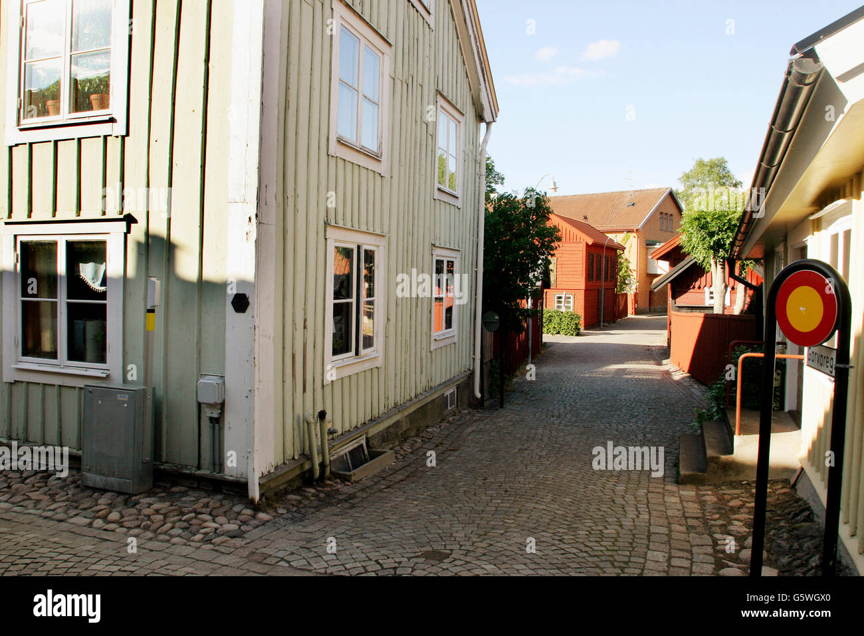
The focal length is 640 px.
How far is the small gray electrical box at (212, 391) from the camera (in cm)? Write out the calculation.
Edge pixels: (210, 375), (210, 404)
Real span ~ 25.4 cm
Span in the image = 404 - 375 = 29 px
Depth = focal length * real span / span in the image = 640 * 25.4 / 29 = 560.6 cm
